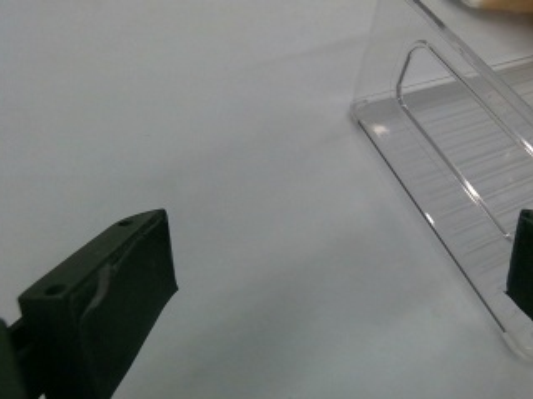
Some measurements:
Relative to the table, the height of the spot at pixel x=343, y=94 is 0 in.
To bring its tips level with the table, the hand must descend 2 in.
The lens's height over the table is 6 in.
